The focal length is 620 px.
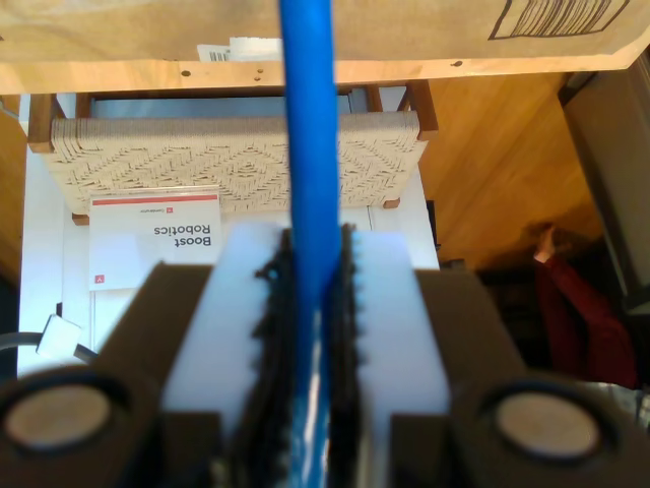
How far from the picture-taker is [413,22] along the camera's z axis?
345mm

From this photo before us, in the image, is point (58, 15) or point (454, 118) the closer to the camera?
point (58, 15)

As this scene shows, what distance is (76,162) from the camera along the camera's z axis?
1.364 metres

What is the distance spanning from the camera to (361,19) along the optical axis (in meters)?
0.337

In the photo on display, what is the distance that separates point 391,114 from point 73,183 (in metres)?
0.748

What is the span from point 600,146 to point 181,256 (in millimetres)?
1261

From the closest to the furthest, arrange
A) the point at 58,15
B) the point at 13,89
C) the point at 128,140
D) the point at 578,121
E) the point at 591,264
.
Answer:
the point at 58,15 < the point at 13,89 < the point at 128,140 < the point at 578,121 < the point at 591,264

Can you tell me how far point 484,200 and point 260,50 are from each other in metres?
2.335

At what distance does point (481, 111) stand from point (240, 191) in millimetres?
854

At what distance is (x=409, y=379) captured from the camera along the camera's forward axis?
70 mm

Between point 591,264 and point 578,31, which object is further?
point 591,264

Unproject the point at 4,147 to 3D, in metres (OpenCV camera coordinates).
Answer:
(-0.995, -0.285, 1.892)

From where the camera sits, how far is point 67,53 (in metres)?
0.342

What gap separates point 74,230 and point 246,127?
56.4 centimetres

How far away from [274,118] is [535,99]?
967mm

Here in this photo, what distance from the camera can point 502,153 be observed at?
225.9 cm

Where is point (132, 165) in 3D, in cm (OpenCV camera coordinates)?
(-45.9, -17.6, 142.8)

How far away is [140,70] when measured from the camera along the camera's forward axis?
1.780ft

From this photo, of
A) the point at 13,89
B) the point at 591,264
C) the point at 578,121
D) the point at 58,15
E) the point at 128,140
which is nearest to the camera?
the point at 58,15

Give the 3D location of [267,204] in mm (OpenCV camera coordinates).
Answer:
(-185, -106, 1764)

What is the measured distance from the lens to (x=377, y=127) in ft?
4.475

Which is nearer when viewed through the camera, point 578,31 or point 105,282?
point 578,31

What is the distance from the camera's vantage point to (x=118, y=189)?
1.512 m
